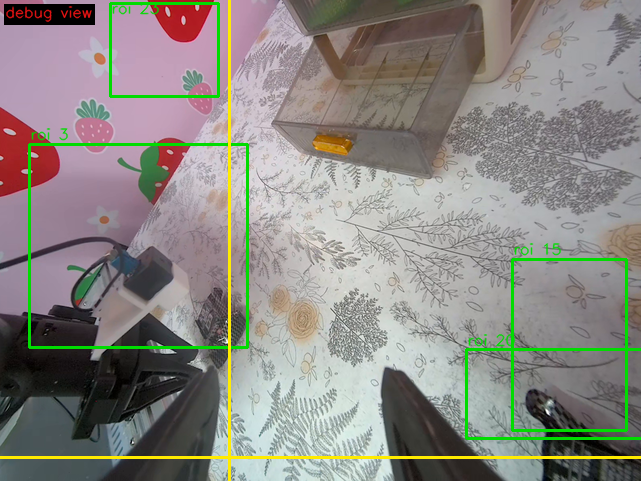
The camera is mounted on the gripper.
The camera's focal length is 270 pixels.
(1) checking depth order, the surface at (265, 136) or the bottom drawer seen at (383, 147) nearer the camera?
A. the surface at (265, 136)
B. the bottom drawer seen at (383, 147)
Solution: B
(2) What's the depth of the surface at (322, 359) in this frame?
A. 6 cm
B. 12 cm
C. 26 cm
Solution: C
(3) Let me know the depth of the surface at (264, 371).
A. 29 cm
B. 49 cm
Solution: A
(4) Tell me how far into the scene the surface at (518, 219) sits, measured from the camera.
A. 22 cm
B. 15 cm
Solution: A
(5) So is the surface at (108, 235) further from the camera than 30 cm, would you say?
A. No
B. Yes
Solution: B
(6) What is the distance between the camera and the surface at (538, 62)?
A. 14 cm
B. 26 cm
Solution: B
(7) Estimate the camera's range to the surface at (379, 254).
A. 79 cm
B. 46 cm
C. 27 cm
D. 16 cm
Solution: C
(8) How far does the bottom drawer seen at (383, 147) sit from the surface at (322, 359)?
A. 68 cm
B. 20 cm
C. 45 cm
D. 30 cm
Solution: B
